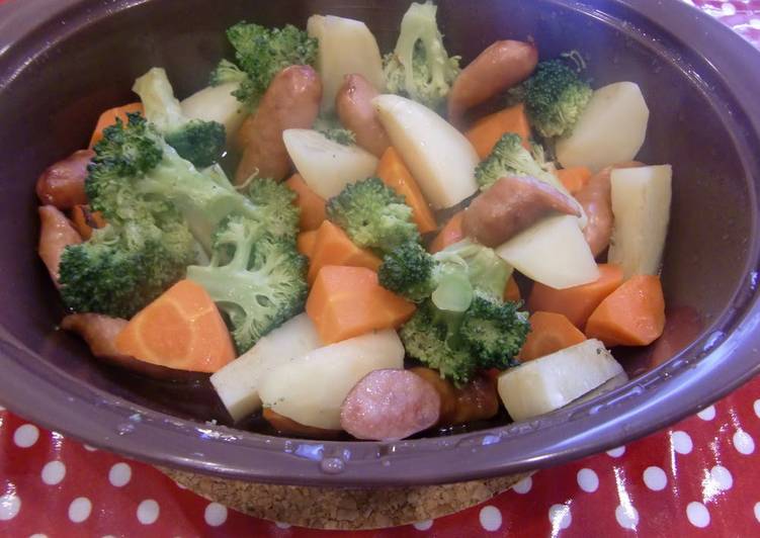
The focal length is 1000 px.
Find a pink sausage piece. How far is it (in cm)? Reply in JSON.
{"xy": [390, 406], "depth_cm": 33.1}
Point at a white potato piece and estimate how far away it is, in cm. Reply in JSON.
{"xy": [328, 377], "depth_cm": 34.6}
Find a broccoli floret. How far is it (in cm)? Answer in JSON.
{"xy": [253, 278], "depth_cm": 38.1}
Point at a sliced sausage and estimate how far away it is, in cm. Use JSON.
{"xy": [277, 118], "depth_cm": 39.8}
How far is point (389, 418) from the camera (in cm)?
32.9
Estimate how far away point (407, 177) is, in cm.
39.8
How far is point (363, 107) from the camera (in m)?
0.402
